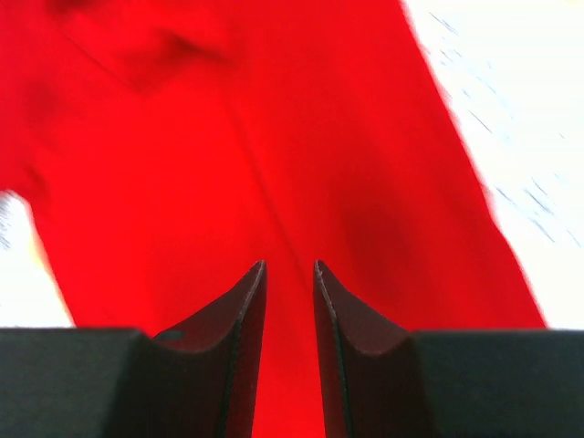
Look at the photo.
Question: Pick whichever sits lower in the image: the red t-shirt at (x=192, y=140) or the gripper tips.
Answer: The gripper tips.

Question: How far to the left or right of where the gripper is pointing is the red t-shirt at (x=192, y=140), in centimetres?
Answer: 7.1 cm left.

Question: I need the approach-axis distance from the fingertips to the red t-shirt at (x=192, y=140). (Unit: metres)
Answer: Approximately 0.127 m.

